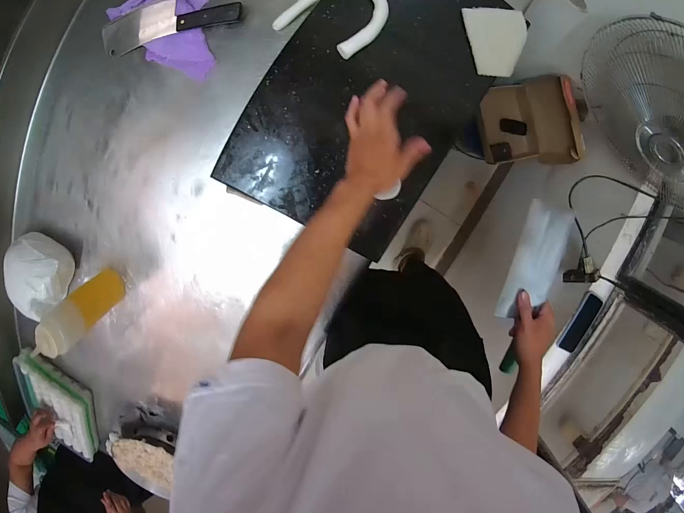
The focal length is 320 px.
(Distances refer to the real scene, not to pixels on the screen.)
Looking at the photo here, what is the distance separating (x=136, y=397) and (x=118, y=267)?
36.6 cm

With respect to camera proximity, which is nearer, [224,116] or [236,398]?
[236,398]

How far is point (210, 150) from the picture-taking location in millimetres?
466

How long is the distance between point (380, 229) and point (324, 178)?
4.68 inches

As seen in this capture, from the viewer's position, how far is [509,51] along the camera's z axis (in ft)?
1.333

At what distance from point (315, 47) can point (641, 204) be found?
0.861 meters

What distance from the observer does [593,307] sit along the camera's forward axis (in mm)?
616

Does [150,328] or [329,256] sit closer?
[329,256]

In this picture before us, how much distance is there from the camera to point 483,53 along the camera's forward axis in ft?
1.347

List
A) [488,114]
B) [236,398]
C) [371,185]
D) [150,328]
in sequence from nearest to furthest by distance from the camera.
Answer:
[236,398] < [371,185] < [150,328] < [488,114]

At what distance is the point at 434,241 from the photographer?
1371 mm

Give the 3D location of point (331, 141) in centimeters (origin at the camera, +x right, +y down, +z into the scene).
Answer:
(-1.8, -17.1, 45.3)

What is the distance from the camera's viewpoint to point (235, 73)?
1.414ft

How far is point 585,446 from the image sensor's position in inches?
23.52

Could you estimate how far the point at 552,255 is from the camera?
1.390ft

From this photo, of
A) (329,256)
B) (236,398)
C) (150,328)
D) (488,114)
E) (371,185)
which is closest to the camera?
(236,398)

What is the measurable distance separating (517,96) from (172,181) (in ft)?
3.600

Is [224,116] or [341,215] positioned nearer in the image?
[341,215]

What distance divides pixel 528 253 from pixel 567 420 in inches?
27.43

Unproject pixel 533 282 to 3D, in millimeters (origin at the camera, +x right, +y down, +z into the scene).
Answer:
(306, 39, 443)

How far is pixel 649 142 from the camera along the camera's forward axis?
36.6 cm

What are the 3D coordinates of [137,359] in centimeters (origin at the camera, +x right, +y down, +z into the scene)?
(-47.2, 21.9, 58.5)

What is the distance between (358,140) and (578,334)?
71.7cm
